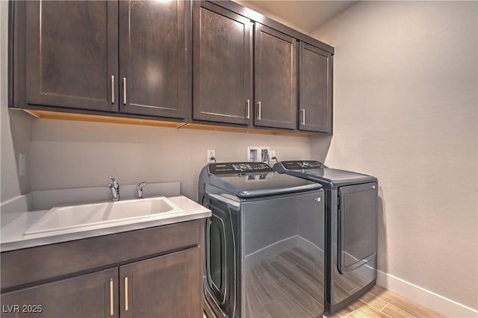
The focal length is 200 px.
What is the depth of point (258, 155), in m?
2.199
